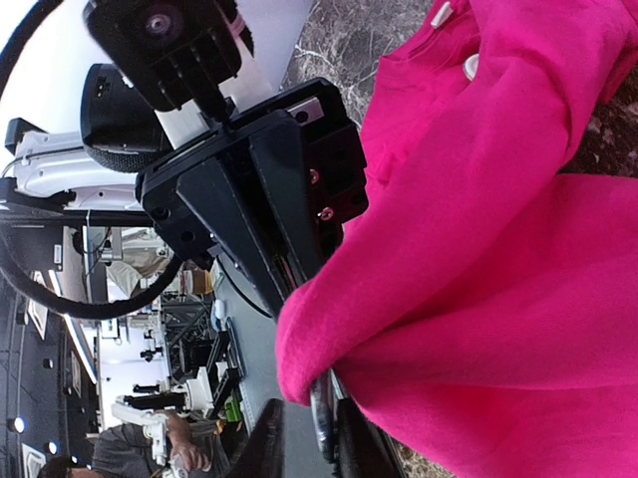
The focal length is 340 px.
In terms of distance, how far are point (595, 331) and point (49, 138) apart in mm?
459

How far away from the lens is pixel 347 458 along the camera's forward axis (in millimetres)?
66

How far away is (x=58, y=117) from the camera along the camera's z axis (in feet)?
1.662

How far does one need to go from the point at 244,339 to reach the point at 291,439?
10.70 inches

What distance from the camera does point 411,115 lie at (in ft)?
0.957

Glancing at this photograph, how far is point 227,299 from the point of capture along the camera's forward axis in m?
0.868

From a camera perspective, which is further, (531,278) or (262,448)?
(531,278)

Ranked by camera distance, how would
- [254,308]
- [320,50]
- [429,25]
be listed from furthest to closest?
[254,308] > [320,50] > [429,25]

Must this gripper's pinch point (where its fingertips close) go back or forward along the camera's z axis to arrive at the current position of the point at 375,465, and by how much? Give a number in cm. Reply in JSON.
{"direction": "back", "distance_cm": 3.4}

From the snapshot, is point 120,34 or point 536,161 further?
point 536,161

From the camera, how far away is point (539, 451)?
0.459 ft

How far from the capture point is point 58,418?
352.7 centimetres

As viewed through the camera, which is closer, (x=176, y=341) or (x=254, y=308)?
(x=254, y=308)

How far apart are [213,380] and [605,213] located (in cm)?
107.5

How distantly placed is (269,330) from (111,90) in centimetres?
51.7

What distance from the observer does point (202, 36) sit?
9.2 cm

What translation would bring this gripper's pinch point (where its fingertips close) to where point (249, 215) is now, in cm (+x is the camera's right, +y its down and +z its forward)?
(-2.1, -6.0, 2.1)

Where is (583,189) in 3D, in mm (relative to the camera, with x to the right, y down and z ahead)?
(149, -27, 144)

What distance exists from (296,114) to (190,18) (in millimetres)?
64

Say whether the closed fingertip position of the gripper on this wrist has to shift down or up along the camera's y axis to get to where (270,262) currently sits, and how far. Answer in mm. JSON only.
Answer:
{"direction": "up", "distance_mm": 45}

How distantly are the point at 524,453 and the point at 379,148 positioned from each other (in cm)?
29.1

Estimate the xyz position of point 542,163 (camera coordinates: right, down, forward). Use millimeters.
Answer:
(118, -38, 142)

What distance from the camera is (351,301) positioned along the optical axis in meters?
0.097

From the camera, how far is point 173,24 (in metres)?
0.083

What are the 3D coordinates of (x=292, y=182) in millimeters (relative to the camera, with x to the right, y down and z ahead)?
(-6, -19, 113)

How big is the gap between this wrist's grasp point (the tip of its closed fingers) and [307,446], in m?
0.477

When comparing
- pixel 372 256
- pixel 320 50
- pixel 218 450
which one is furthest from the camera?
pixel 218 450
